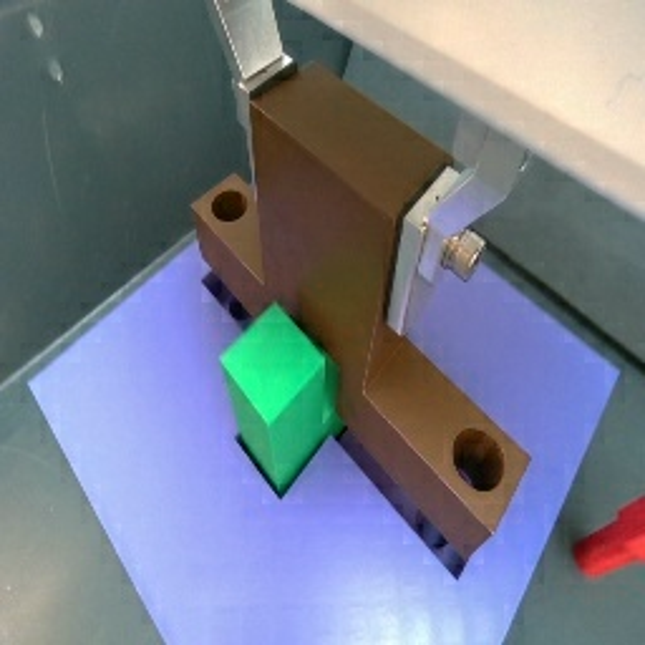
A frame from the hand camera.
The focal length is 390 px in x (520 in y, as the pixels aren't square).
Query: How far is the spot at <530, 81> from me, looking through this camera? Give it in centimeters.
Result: 6.4 cm.
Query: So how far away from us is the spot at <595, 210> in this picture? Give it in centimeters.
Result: 28.3 cm.
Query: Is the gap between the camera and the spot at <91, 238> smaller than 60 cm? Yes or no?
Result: Yes.
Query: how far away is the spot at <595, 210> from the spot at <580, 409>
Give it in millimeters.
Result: 138 mm.
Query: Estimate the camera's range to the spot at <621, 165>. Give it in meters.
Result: 0.060 m.
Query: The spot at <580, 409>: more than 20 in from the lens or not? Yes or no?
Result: No.
